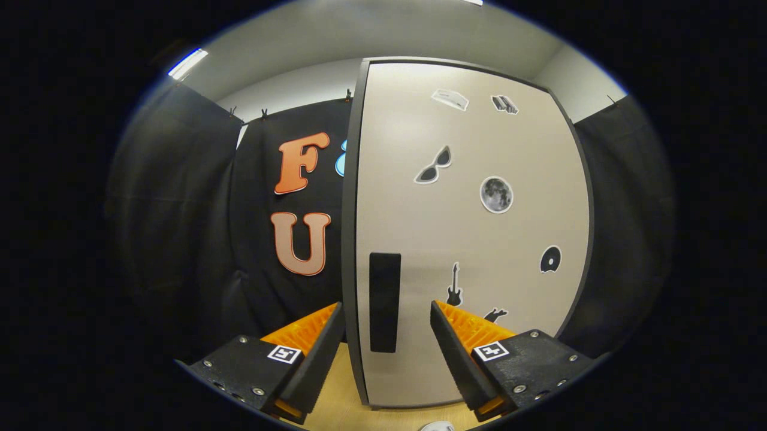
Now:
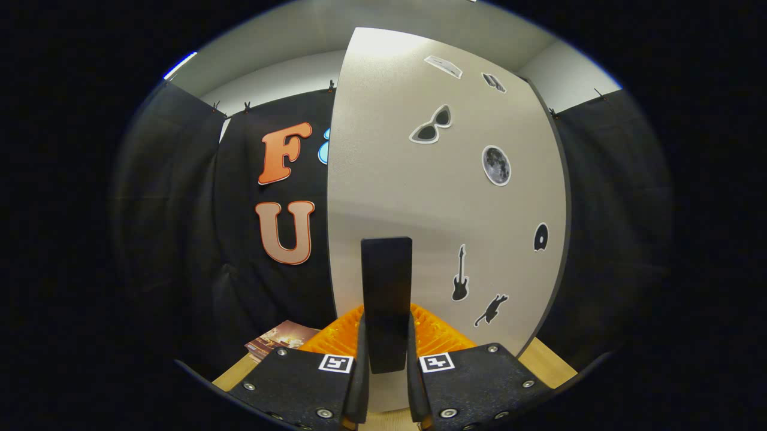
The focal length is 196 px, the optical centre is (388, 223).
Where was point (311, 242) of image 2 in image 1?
[326, 254]
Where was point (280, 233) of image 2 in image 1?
[295, 244]
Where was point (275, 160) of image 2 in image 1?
[292, 170]
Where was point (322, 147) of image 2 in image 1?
[339, 159]
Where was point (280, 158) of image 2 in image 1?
[297, 168]
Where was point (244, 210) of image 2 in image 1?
[260, 218]
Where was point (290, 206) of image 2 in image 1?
[306, 217]
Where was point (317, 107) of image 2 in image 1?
[335, 117]
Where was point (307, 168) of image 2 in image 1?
[323, 180]
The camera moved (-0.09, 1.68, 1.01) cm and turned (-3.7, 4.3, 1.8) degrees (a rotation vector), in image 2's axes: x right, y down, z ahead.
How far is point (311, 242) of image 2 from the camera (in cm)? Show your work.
Match in image 1: (326, 254)
Lens distortion: small
Without the rotation = (326, 254) rotated by (3.7, -4.3, -1.8) degrees = (311, 244)
Parallax in y = 244 − 242 = 2 px, too small to triangulate
Estimated depth ≈ 84.9 cm
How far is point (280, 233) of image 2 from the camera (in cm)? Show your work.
Match in image 1: (295, 244)
Lens distortion: too large to triangulate
Estimated depth ≈ 85.1 cm
